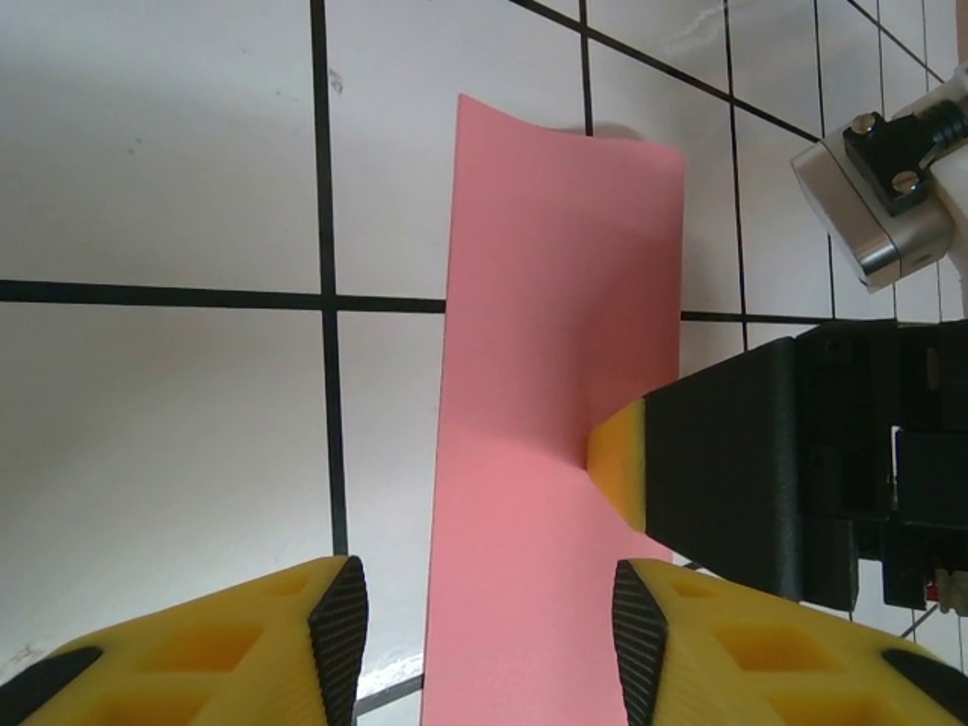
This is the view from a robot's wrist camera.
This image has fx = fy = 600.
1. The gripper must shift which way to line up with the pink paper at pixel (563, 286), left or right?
Right.
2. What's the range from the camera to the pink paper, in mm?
197mm.
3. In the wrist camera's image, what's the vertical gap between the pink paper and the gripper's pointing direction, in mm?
Up by 8mm.
